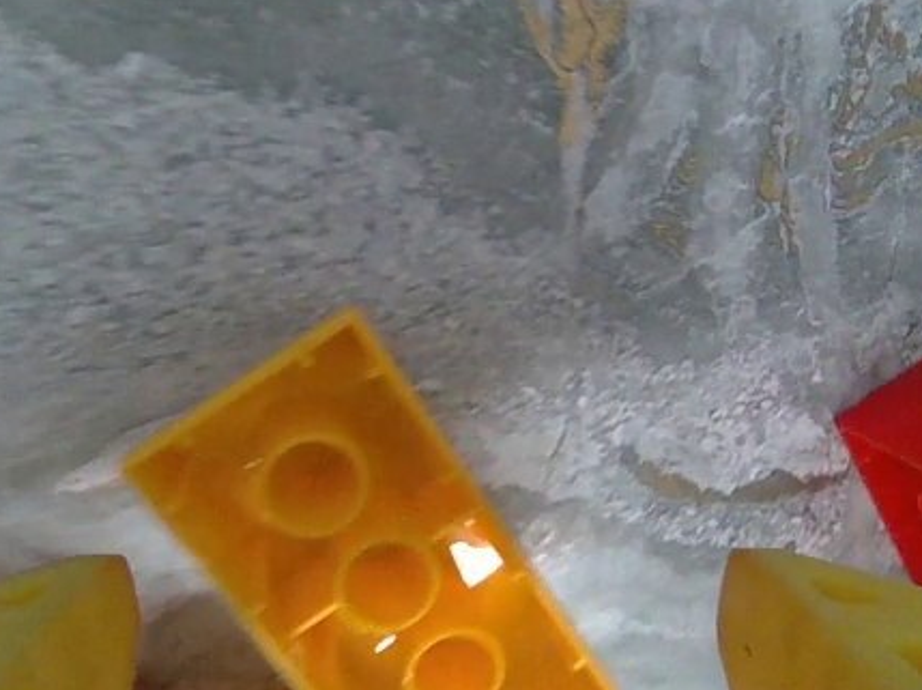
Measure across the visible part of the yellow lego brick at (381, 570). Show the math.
Real size ≈ 3.1 cm
Opposite edges: (265, 651), (483, 500)
Size in pixels = √((483 - 265)² + (651 - 500)²) = 265 px
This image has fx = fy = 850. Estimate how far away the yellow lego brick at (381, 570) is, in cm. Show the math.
Depth = focal length · real size / size in pixels = 850 · 3.1 / 265 = 9.9 cm
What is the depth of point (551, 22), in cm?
11.4
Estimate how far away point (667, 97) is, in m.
0.119
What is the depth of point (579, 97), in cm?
11.7
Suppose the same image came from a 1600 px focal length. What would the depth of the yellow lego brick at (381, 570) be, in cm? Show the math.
Depth = focal length · real size / size in pixels = 1600 · 3.1 / 265 = 18.7 cm
